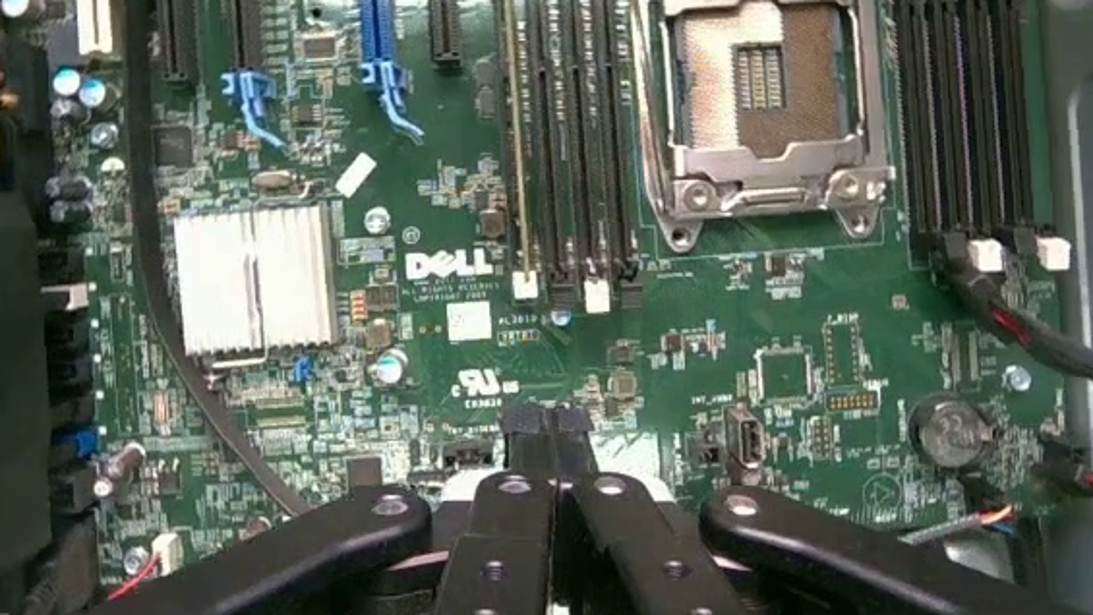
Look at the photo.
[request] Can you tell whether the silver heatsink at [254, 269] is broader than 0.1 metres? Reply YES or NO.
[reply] NO
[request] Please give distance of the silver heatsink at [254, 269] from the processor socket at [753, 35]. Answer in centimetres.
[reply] The real-world distance between the silver heatsink at [254, 269] and the processor socket at [753, 35] is approximately 16.7 centimetres.
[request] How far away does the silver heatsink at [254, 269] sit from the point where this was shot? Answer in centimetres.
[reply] Seen from the camera, the silver heatsink at [254, 269] lies at a depth of 22.7 centimetres.
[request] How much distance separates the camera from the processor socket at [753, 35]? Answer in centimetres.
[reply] The range from the camera to the processor socket at [753, 35] is 23.4 centimetres.
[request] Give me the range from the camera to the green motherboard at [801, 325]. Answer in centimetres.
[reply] The green motherboard at [801, 325] appears at a camera distance of 23.7 centimetres.
